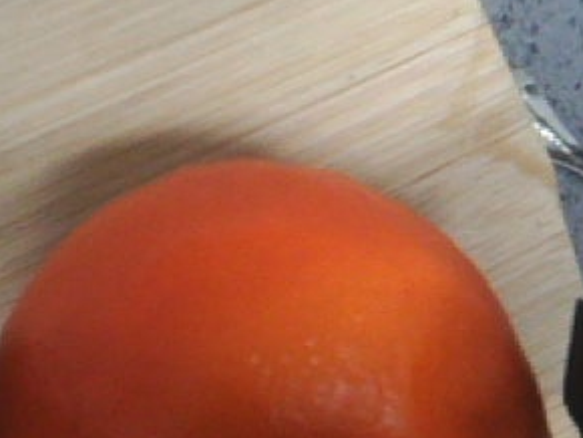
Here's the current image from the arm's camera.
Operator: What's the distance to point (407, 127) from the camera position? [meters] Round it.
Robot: 0.17 meters.
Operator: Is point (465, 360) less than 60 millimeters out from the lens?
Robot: No.
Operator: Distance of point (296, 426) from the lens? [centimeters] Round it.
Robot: 10 centimeters.
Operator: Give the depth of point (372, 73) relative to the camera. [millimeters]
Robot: 166 millimeters.
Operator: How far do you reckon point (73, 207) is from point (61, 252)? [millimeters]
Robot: 32 millimeters.
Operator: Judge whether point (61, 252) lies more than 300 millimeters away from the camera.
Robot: No.
